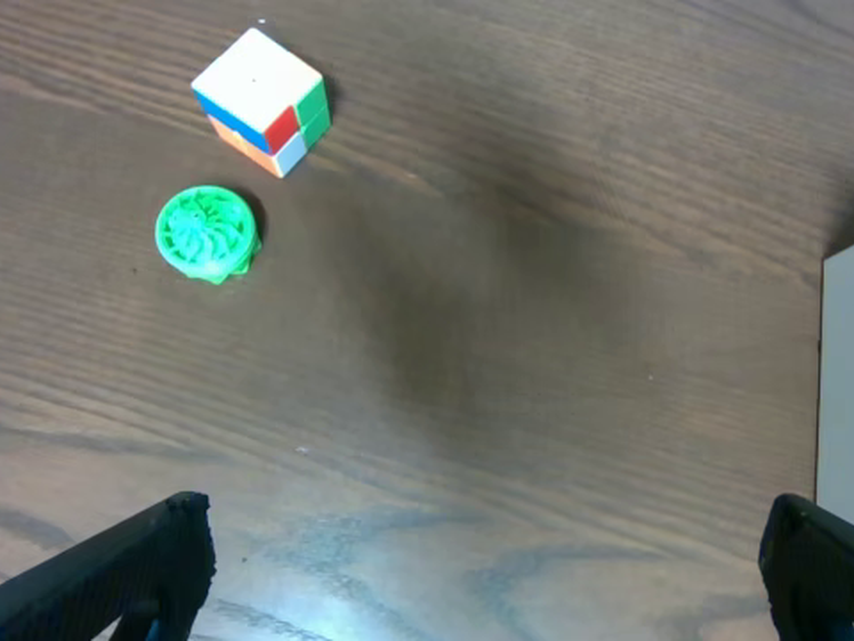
Sideways move to line up with the colourful cube, please. Answer in a sentence.

The left/right gap between the gripper fingers and the colourful cube measures 119 mm to the left.

Which vertical adjustment, up or down in the camera picture, aims the jaws straight at the colourful cube? Answer in a sentence.

In the gripper's camera frame, the direction toward the colourful cube is up.

Which direction, left or right, aligns the end effector with the green round toy? Answer in a sentence.

In the photo, the green round toy is found to the left of the gripper.

Question for the scene: gripper goes 100 mm ahead in its facing direction — is the colourful cube still beyond it? Reply YES or NO.

YES

Where along the depth axis is the green round toy, counting from the camera? Answer in a sentence.

The green round toy sits 314 mm from the camera.

